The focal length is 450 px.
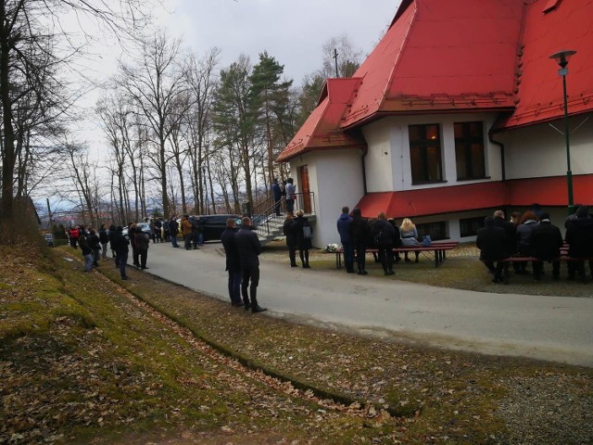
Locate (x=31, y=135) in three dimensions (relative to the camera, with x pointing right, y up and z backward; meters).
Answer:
(-11.72, 3.83, -19.94)

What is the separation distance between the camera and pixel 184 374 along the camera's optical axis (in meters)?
6.29

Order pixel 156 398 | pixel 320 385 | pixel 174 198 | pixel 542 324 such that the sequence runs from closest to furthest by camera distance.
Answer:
pixel 156 398
pixel 320 385
pixel 542 324
pixel 174 198

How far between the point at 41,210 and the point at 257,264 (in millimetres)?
33560

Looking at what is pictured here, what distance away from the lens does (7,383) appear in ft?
15.3

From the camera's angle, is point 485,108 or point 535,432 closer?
point 535,432

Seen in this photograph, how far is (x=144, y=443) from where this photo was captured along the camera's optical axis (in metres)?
4.04

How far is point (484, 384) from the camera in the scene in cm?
532

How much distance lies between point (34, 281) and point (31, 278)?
391mm

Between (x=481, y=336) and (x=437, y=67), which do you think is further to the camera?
(x=437, y=67)

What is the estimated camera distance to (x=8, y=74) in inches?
526

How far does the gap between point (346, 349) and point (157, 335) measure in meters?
3.88

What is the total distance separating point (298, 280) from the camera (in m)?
12.7

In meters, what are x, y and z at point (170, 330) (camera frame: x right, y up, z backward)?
(-2.59, -2.23, -9.31)

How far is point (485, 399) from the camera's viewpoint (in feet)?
16.3

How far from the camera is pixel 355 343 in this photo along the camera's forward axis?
7.19 meters

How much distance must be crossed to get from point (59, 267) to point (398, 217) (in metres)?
12.9

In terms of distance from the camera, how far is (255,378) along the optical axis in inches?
258

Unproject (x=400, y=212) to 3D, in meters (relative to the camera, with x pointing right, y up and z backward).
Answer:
(3.92, 0.37, -16.97)

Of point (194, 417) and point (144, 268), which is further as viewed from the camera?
point (144, 268)

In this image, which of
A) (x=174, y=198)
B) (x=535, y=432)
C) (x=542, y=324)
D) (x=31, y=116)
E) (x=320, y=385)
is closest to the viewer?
(x=535, y=432)

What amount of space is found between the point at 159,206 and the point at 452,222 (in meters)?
53.0

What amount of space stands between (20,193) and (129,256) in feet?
20.7
